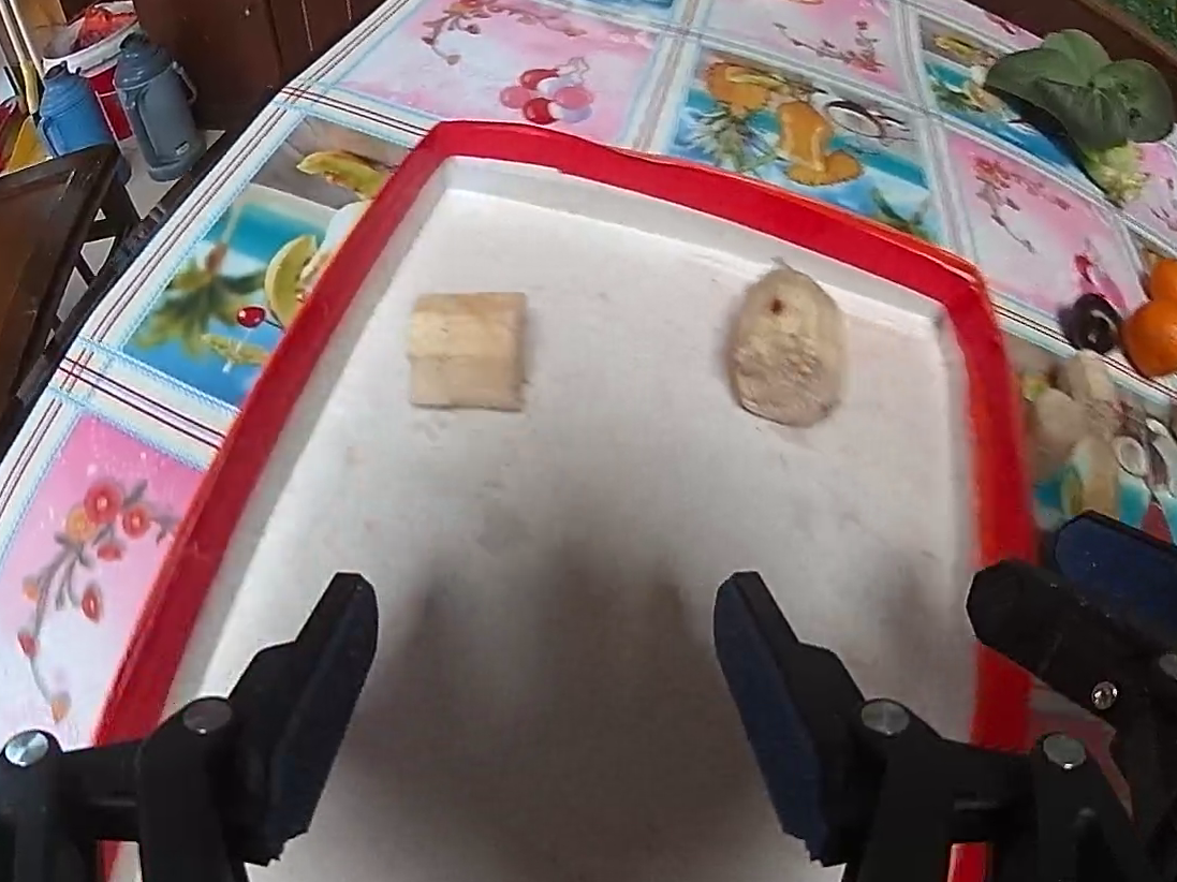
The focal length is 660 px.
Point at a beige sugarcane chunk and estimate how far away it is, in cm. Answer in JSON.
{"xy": [466, 339], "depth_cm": 16.2}
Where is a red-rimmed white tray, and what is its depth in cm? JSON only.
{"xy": [543, 863], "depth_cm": 12.1}
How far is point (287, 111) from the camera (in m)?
0.23
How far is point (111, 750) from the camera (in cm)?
6.8
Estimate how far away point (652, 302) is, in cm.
20.3
